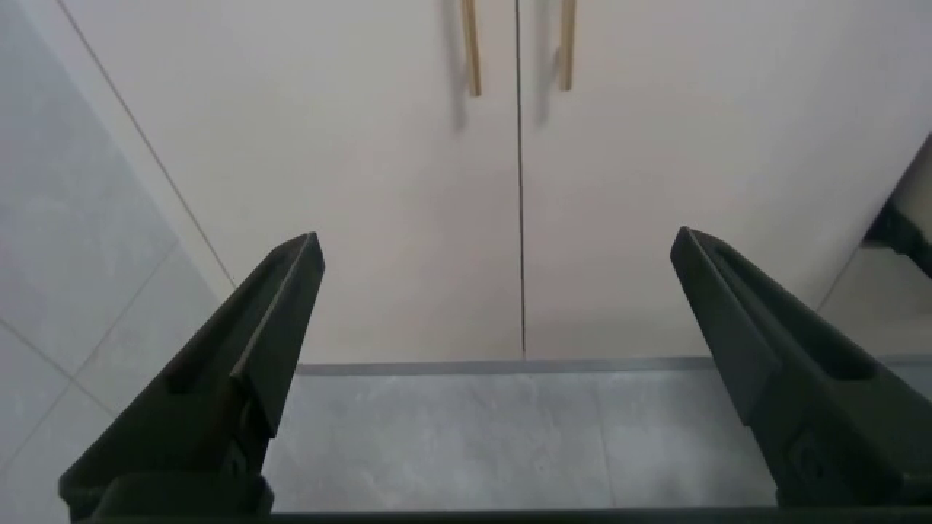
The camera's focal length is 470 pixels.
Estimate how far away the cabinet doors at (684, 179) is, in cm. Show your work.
Real span ≈ 40.5 cm
Edges: (524, 179), (897, 179)
Span in pixels = 897 - 524 = 373 px
Distance from the camera = focal length · real span / span in pixels = 470 · 40.5 / 373 = 51.0 cm
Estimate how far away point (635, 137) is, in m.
0.487
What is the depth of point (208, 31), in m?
0.432
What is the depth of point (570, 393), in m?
0.859
